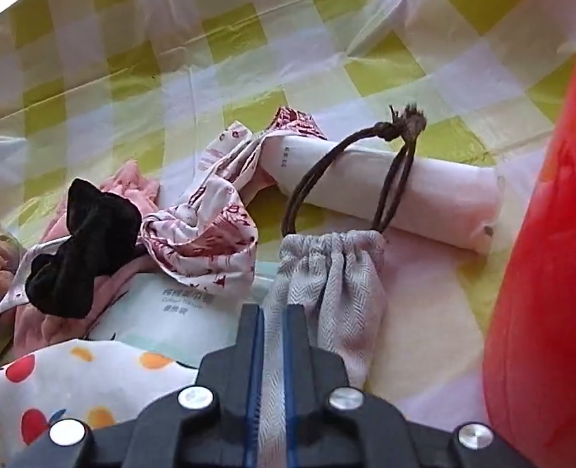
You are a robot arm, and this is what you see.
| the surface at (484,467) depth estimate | 2.3 inches |
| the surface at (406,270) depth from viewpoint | 8.3 inches |
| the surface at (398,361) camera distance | 7.2 inches |
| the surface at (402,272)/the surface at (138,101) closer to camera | the surface at (402,272) |
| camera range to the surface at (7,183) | 14.7 inches |
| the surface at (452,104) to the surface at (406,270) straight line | 5.5 inches |
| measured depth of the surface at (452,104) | 10.8 inches |
